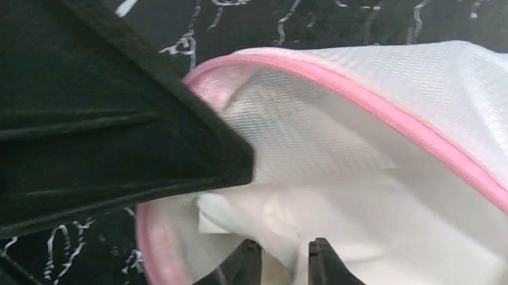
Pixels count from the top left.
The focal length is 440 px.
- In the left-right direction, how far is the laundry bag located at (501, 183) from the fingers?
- 0.062 m right.
